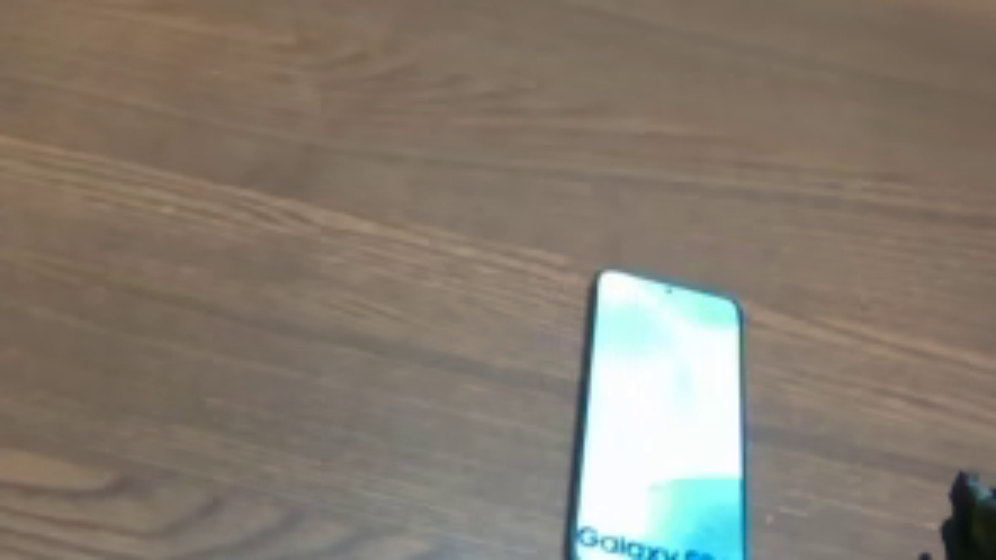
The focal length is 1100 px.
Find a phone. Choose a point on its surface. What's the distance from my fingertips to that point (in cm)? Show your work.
Where the fingertips would meet: pixel (420, 532), depth ≈ 9.5 cm
Phone: pixel (656, 484), depth ≈ 47.5 cm
Ahead = object depth - fingertip depth = 47.5 - 9.5 = 38.0 cm
Right of the fingertips ≈ 9.8 cm
Down from the fingertips ≈ 11.4 cm
Distance = √(ahead² + right² + down²) = √(38.0² + 9.8² + 11.4²) = 40.9 cm
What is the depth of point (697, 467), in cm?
48.4
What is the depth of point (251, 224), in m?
0.541
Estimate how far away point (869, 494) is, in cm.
49.9
